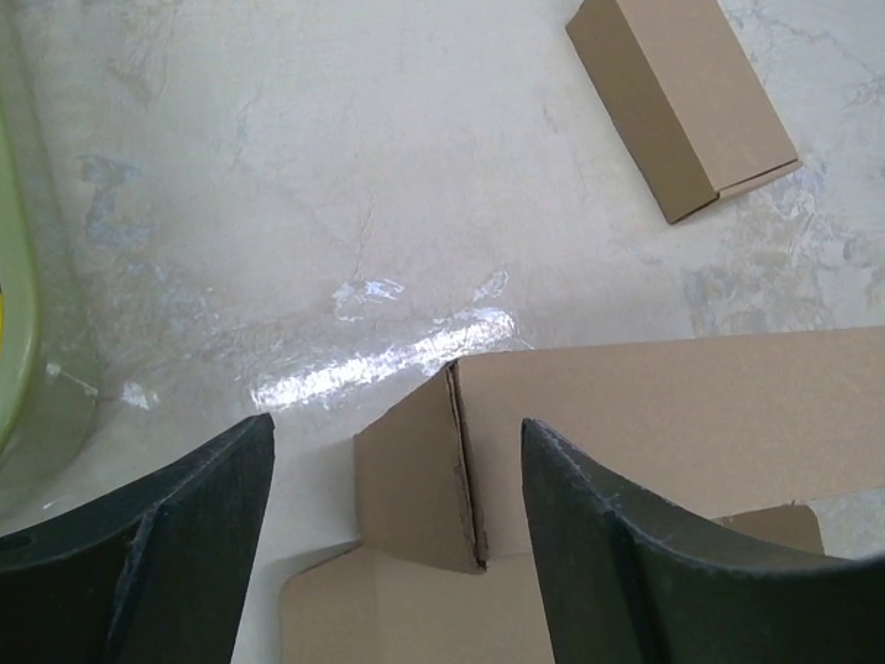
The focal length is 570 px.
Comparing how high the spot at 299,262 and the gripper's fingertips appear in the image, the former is higher.
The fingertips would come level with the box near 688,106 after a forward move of 30.3 cm.
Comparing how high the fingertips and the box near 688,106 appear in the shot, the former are lower.
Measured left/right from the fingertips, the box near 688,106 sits 19.5 cm right.
